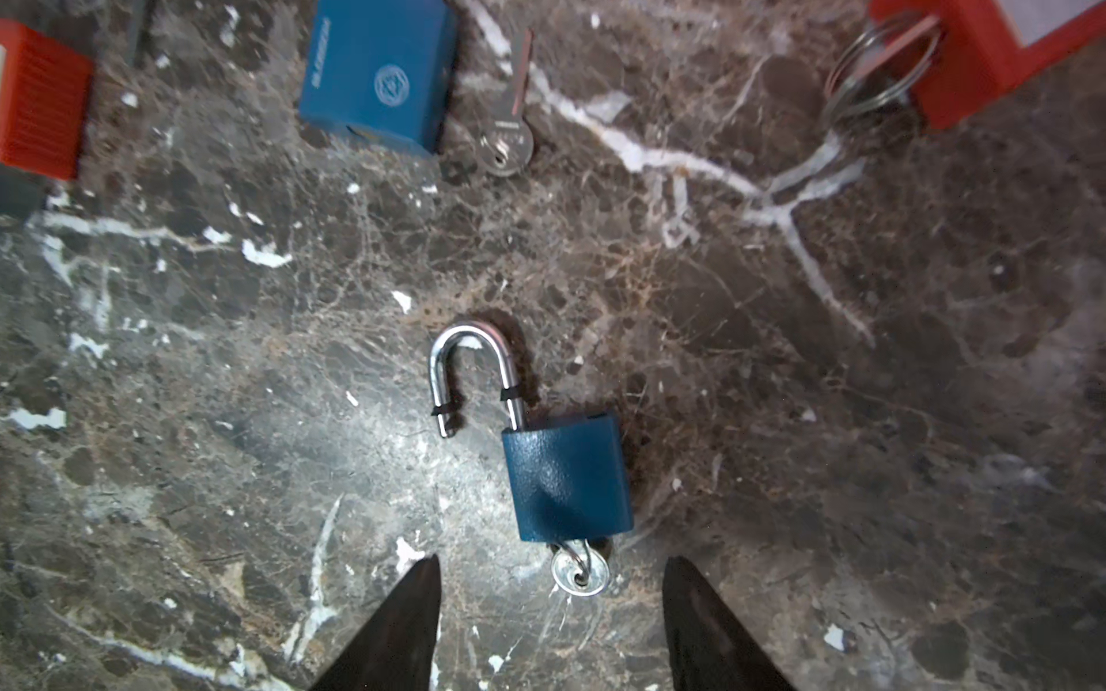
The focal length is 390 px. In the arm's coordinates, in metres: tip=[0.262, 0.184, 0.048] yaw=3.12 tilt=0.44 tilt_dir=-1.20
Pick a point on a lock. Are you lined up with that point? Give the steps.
Lock: at (566, 466)
Going straight down, the gripper lands at: (560, 522)
Gap right in the picture ≈ 0.002 m
Gap up in the picture ≈ 0.017 m
Picture right, in the arm's axes = (cos(yaw), sin(yaw)) = (cos(3.12), sin(3.12)) = (-1.000, 0.022)
Picture up, in the arm's axes = (-sin(yaw), cos(yaw)) = (-0.022, -1.000)
Move = gap right · picture right + gap up · picture up = 0.002 · (-1.000, 0.022) + 0.017 · (-0.022, -1.000) = (-0.002, -0.017) m
New position = tip + move = (0.262, 0.184) + (-0.002, -0.017) = (0.260, 0.167) m
Length of the move = √((-0.002)² + (-0.017)²) = 0.017 m
Lined up (within 0.02 m)? 0.017 < 0.02, so yes
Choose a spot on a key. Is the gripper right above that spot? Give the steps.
Key: at (504, 145)
Going straight down, the gripper lands at: (560, 522)
Gap right in the picture ≈ -0.019 m
Gap up in the picture ≈ 0.113 m
Picture right, in the arm's axes = (cos(yaw), sin(yaw)) = (cos(3.12), sin(3.12)) = (-1.000, 0.022)
Picture up, in the arm's axes = (-sin(yaw), cos(yaw)) = (-0.022, -1.000)
Move = gap right · picture right + gap up · picture up = -0.019 · (-1.000, 0.022) + 0.113 · (-0.022, -1.000) = (0.017, -0.113) m
New position = tip + move = (0.262, 0.184) + (0.017, -0.113) = (0.279, 0.071) m
Length of the move = √(0.017² + (-0.113)²) = 0.114 m
Lined up (within 0.02 m)? 0.114 ≥ 0.02, so no
